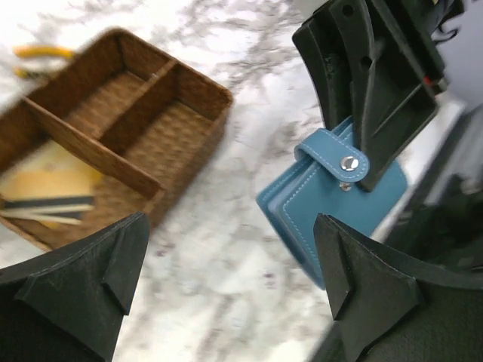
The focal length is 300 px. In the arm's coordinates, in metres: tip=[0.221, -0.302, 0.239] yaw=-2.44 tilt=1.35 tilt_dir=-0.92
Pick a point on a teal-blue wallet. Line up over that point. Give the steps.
Teal-blue wallet: at (319, 185)
Spot straight below the gripper: (190, 286)
Error right in the picture: about 0.054 m
Error up in the picture: about 0.030 m
Picture right, in the arm's axes = (cos(yaw), sin(yaw)) = (cos(-2.44), sin(-2.44)) = (-0.764, -0.645)
Picture up, in the arm's axes = (-sin(yaw), cos(yaw)) = (0.645, -0.764)
Move = error right * picture right + error up * picture up = 0.054 * (-0.764, -0.645) + 0.030 * (0.645, -0.764) = (-0.022, -0.058) m
Goal = tip + move = (0.221, -0.302) + (-0.022, -0.058) = (0.199, -0.360) m
Distance to move = sqrt((-0.022)^2 + (-0.058)^2) = 0.062 m
Lined up before the move (within 0.02 m)? 0.062 >= 0.02, so no
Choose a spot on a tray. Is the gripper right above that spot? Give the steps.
Tray: at (134, 112)
Spot straight below the gripper: (190, 286)
Error right in the picture: about -0.088 m
Error up in the picture: about 0.188 m
Picture right, in the arm's axes = (cos(yaw), sin(yaw)) = (cos(-2.44), sin(-2.44)) = (-0.764, -0.645)
Picture up, in the arm's axes = (-sin(yaw), cos(yaw)) = (0.645, -0.764)
Move = error right * picture right + error up * picture up = -0.088 * (-0.764, -0.645) + 0.188 * (0.645, -0.764) = (0.188, -0.087) m
Goal = tip + move = (0.221, -0.302) + (0.188, -0.087) = (0.409, -0.389) m
Distance to move = sqrt(0.188^2 + (-0.087)^2) = 0.207 m
Lined up (within 0.02 m)? 0.207 >= 0.02, so no
